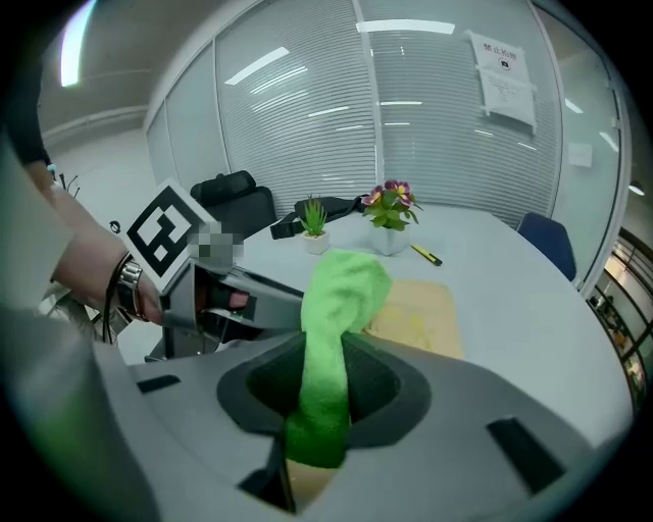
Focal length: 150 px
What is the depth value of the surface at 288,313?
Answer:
121 mm
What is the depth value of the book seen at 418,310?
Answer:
140 mm
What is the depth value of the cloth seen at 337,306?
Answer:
107 mm
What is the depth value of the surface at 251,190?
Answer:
900 mm
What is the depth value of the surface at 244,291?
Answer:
110 mm
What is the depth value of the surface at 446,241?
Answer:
345 mm
